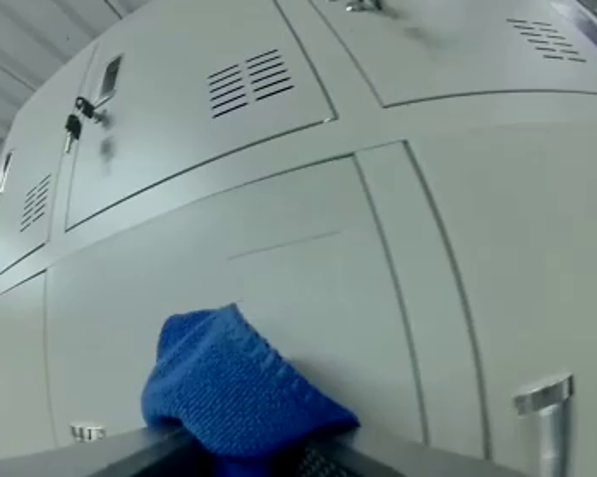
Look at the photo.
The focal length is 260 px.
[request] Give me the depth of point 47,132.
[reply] 281 mm
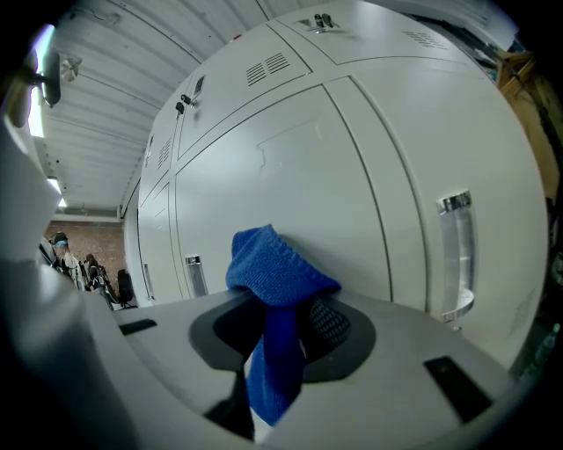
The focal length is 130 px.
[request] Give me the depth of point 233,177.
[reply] 138 mm
